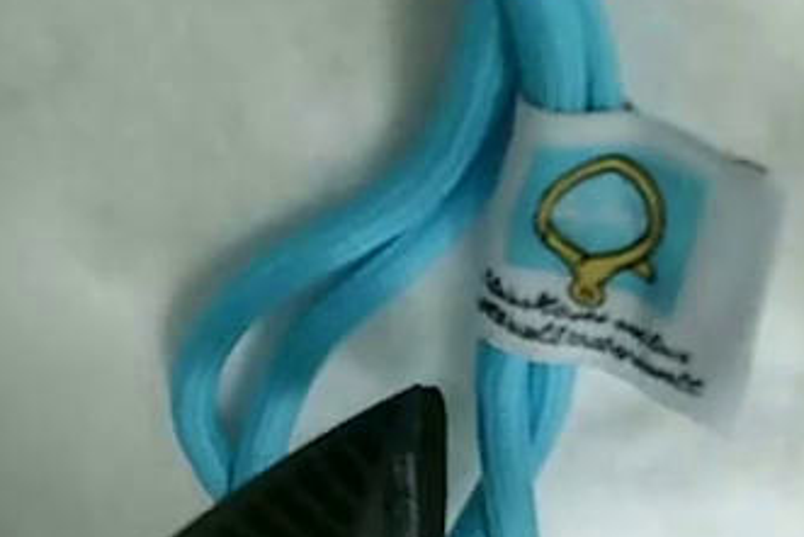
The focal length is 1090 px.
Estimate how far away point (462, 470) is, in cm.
17.1
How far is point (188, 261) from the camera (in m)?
0.16
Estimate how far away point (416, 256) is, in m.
0.15
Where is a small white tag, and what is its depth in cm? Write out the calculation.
Location: (620, 307)
Endpoints: (599, 365), (664, 125)
Apparent size = √((664 − 599)² + (365 − 125)²) = 249 px
Actual size ≈ 3.2 cm
Depth = focal length × actual size ÷ apparent size = 1090 × 3.2 ÷ 249 = 14.0 cm
